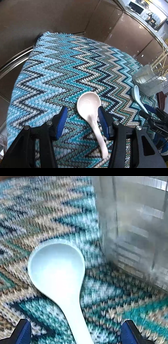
Query: Say the depth of the light blue spoon at column 68, row 299. Report lengths in millimetres.
Result: Measured from the camera, the light blue spoon at column 68, row 299 is 141 mm away.
Query: Distance of the surface at column 70, row 257 from the lens (millimetres)?
Result: The distance between the lens and the surface at column 70, row 257 is 158 mm.
Query: Checking: how far is the surface at column 105, row 226 from my camera right now (millimetres)?
Result: The surface at column 105, row 226 is at a depth of 144 mm.
Query: Depth-wise, which is further back, the surface at column 119, row 269 or the surface at column 37, row 230?
Result: Depth comparison of the surface at column 119, row 269 and the surface at column 37, row 230: the farther is the surface at column 37, row 230.
